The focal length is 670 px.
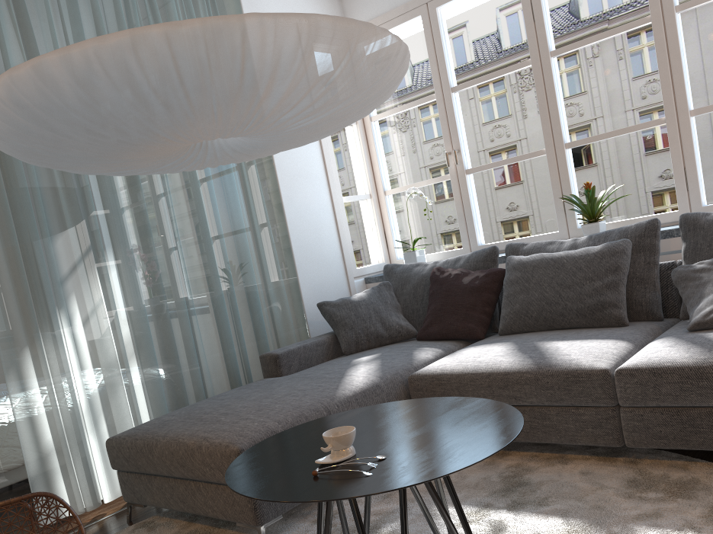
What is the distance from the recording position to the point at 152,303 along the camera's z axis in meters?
3.47

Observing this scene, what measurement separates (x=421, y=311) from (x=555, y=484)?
5.32 feet

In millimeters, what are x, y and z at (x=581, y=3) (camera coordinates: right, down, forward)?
(18520, -21616, 57148)

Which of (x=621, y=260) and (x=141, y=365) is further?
(x=141, y=365)

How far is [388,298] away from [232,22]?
2.46 meters

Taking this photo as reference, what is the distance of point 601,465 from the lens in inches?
100

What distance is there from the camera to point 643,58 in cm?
5486

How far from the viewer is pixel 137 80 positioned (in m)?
1.79

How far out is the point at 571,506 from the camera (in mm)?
2237

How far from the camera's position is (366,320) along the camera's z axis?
152 inches

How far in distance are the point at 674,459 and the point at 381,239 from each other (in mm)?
2817

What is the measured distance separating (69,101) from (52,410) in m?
1.72

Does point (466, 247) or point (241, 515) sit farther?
point (466, 247)

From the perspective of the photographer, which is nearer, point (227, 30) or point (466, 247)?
point (227, 30)

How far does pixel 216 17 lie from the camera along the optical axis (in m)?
1.73

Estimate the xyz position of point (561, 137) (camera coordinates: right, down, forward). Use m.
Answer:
(1.20, -0.76, 4.01)

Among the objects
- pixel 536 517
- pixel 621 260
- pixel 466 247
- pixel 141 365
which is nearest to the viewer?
pixel 536 517

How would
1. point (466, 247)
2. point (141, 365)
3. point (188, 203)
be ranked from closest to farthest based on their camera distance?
point (141, 365) → point (188, 203) → point (466, 247)

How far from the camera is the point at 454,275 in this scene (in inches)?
148

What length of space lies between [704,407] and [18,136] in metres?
2.36

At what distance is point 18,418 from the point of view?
291 centimetres

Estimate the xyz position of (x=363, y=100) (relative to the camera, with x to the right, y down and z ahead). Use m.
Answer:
(0.02, -0.55, 2.31)

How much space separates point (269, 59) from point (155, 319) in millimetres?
1995
